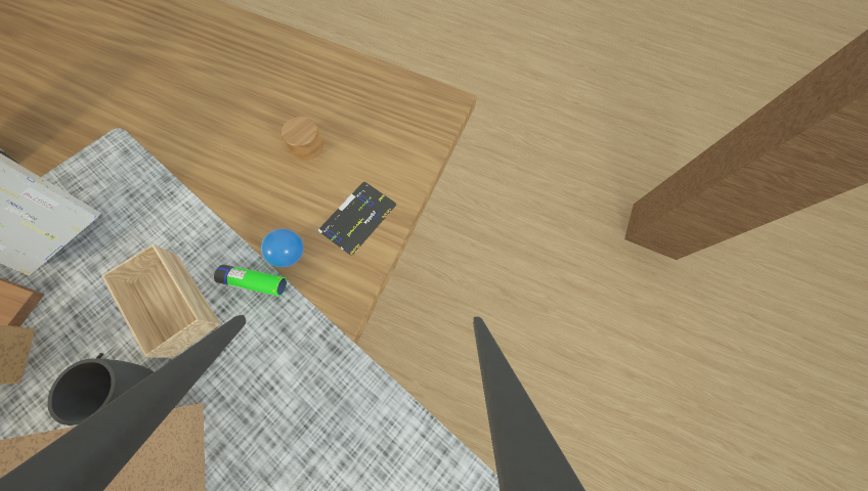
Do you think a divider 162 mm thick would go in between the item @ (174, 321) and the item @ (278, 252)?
no
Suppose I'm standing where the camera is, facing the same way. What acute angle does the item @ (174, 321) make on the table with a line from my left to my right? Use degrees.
50
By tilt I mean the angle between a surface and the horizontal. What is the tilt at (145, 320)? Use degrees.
90
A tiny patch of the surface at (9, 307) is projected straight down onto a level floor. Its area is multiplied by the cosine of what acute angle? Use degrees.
0
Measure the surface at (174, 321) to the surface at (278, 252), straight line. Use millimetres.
137
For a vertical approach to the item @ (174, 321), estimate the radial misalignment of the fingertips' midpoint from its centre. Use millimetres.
245
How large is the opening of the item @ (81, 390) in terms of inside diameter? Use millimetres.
45
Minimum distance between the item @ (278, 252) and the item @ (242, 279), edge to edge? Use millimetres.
10
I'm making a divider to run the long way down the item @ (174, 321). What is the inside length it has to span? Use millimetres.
97
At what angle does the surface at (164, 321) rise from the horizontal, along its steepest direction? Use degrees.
0
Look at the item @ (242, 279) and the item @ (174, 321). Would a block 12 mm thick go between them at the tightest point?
yes
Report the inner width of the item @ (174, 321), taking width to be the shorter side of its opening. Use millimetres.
50
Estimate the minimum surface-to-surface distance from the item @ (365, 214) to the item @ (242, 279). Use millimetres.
64
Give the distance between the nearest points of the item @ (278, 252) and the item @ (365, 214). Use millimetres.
25
